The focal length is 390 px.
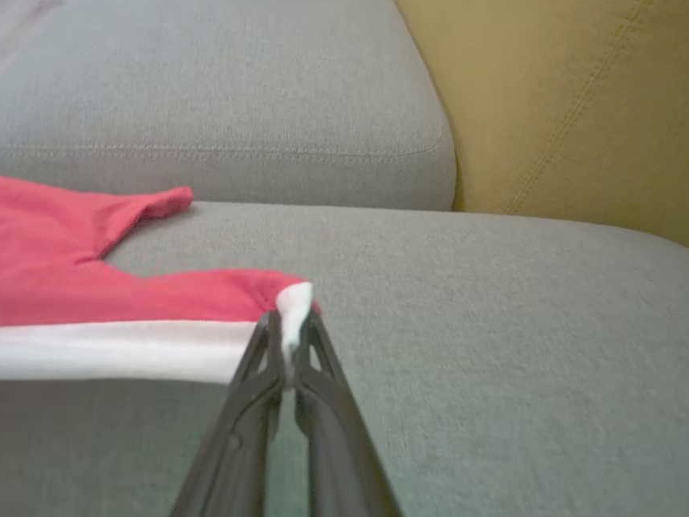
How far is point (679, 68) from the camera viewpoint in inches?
13.04

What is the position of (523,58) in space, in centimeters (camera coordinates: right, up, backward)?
(16.7, 18.8, -41.4)

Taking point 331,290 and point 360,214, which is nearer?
point 331,290

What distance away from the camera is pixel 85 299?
0.172m

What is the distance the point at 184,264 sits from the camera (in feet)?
0.759

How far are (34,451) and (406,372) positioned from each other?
6.97 inches

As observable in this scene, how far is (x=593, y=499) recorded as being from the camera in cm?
18.0

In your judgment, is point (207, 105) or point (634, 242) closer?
point (634, 242)

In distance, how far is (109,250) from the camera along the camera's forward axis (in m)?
0.233

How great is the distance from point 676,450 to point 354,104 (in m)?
0.382

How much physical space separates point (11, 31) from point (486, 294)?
177.4 cm

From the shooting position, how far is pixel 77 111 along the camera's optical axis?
1.237 ft

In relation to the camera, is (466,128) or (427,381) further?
(466,128)

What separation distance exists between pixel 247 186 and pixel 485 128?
0.880 feet

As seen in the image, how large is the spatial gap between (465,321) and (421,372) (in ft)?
0.153

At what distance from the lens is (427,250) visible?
0.900ft

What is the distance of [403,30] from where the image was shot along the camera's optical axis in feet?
1.922

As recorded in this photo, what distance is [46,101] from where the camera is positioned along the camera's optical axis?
0.378 metres

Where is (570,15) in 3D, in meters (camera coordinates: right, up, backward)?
(0.183, 0.198, -0.361)

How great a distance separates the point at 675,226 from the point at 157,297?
521 millimetres

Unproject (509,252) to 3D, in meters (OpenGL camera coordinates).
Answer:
(0.111, 0.003, -0.289)

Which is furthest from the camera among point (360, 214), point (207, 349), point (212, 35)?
point (212, 35)

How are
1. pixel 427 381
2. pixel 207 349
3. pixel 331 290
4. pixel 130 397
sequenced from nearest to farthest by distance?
1. pixel 207 349
2. pixel 130 397
3. pixel 427 381
4. pixel 331 290
